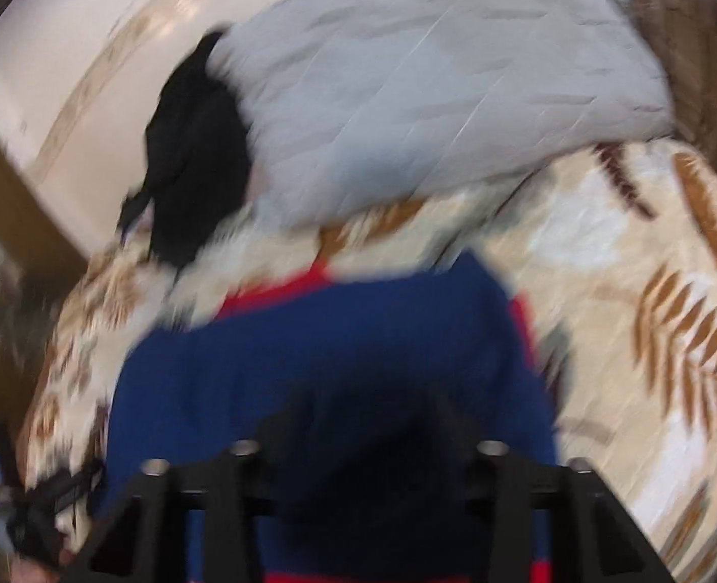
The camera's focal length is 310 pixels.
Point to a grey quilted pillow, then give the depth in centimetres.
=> 435,101, 25.2cm
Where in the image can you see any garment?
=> 334,344
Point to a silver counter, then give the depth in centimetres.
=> This image doesn't seem to have a silver counter in it.
